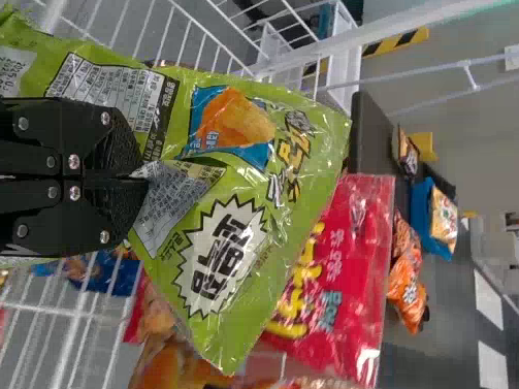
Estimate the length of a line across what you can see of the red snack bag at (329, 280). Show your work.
Physical span ~ 16.4 cm
Edge pixels: (317, 369), (344, 176)
Span in pixels = sqrt((344 - 317)**2 + (369 - 176)**2) = 195 px
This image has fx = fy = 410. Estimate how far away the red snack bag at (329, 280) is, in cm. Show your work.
Distance = focal length * physical span / span in pixels = 410 * 16.4 / 195 = 34.5 cm
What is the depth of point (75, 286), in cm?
43.6
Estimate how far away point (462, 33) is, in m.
1.850
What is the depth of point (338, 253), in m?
0.329
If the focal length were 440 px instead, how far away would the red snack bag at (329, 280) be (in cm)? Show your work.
Distance = focal length * physical span / span in pixels = 440 * 16.4 / 195 = 37.0 cm
